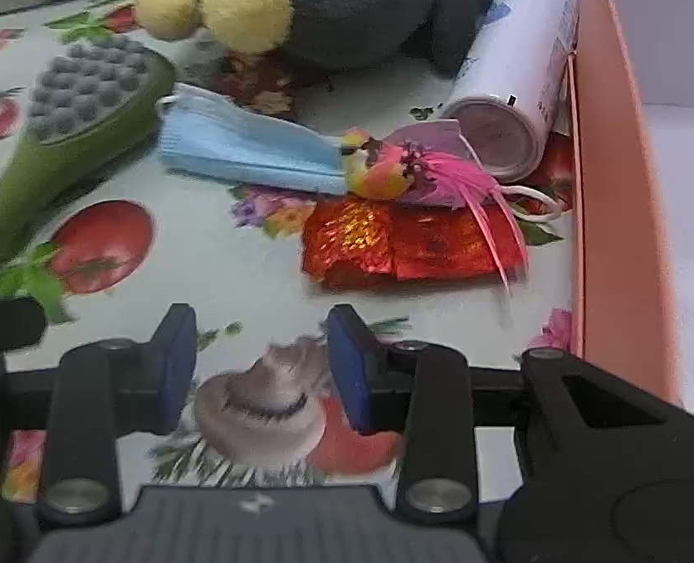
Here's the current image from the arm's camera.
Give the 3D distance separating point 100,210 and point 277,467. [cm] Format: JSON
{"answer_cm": 19.6}

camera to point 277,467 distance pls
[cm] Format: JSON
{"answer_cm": 24.8}

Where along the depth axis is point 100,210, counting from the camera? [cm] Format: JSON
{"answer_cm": 34.8}

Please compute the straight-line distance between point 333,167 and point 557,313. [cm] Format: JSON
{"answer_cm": 14.0}

